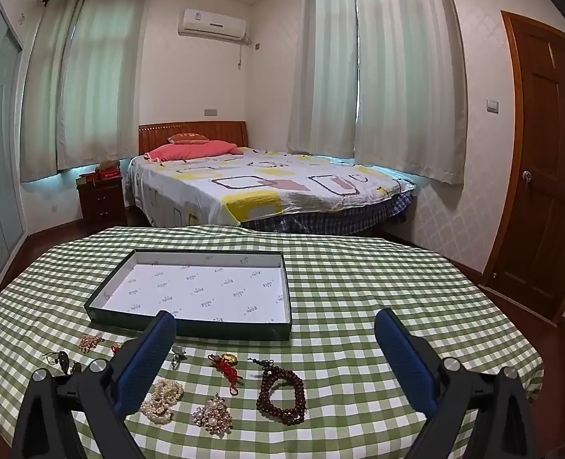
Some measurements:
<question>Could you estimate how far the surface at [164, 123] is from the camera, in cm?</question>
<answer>The camera is 233.7 centimeters from the surface at [164, 123].</answer>
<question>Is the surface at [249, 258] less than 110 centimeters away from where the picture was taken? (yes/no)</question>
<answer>Yes.</answer>
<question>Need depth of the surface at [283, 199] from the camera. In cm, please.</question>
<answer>About 86.6 centimeters.</answer>
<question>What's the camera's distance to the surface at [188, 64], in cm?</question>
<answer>It's 225.1 centimeters away.</answer>
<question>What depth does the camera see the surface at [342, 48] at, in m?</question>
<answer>About 1.636 meters from the camera.</answer>
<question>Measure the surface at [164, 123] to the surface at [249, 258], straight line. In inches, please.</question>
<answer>I get 100.3 inches.</answer>
